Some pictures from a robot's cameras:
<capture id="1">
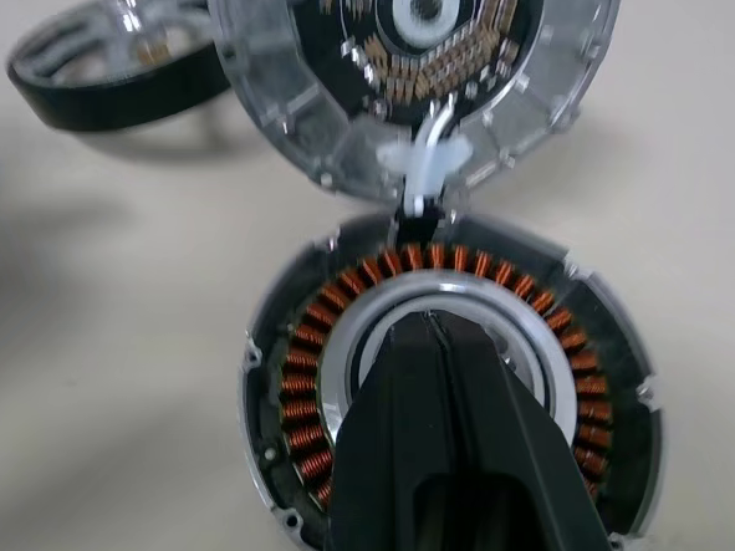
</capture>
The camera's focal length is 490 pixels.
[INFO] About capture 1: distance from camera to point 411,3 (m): 0.108
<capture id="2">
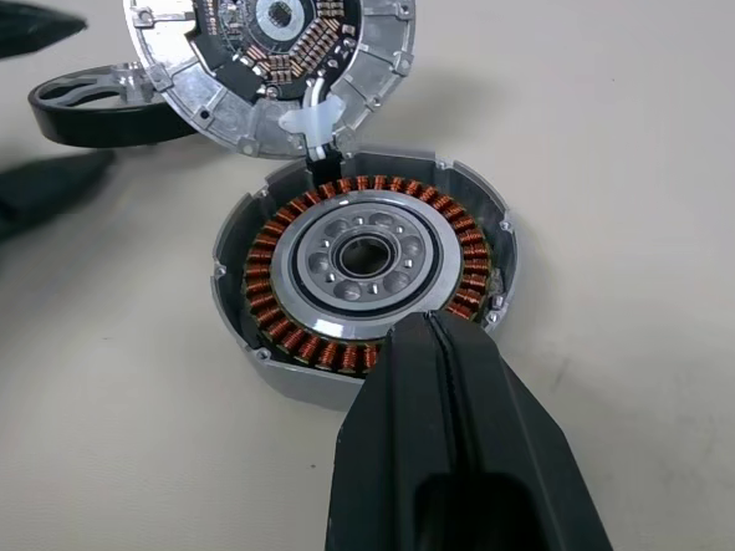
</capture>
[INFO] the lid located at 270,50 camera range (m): 0.162
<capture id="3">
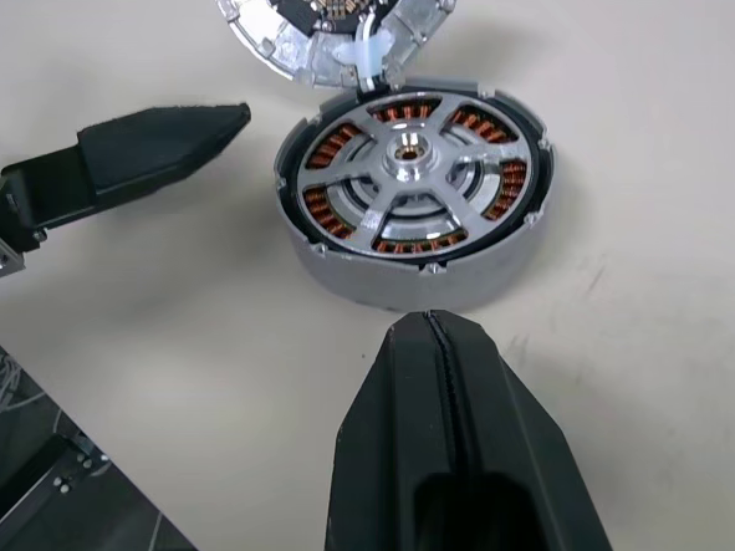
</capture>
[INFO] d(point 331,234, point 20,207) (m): 0.094
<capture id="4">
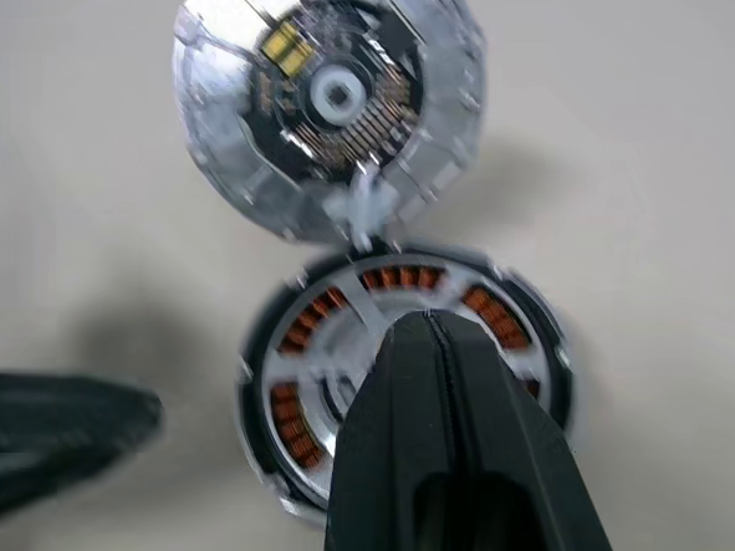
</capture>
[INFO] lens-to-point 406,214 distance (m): 0.162
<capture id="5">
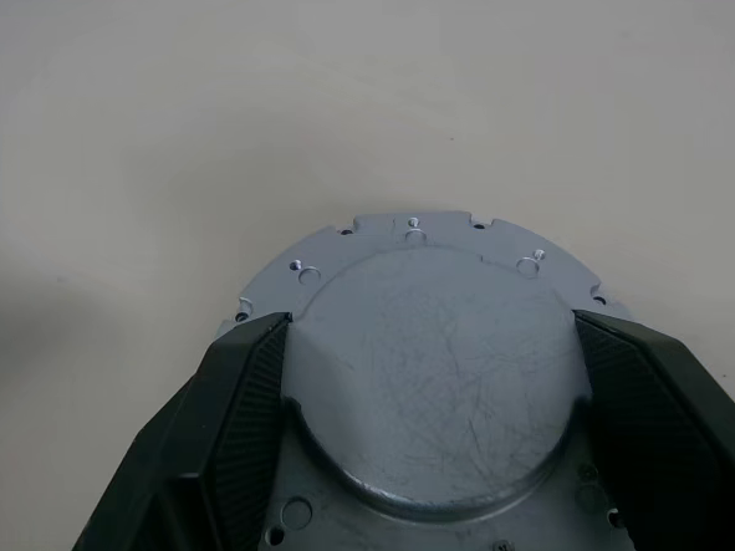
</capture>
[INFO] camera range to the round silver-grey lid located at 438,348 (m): 0.091
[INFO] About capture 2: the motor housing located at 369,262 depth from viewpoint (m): 0.158
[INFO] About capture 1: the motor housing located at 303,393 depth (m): 0.109
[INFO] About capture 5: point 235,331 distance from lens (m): 0.087
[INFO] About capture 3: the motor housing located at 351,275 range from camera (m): 0.153
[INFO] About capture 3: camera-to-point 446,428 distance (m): 0.063
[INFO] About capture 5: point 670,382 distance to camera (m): 0.066
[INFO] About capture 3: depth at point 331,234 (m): 0.156
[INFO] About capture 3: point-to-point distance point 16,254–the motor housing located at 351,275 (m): 0.107
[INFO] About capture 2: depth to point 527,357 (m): 0.152
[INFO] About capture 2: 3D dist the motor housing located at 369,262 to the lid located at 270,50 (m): 0.078
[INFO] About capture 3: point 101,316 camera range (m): 0.185
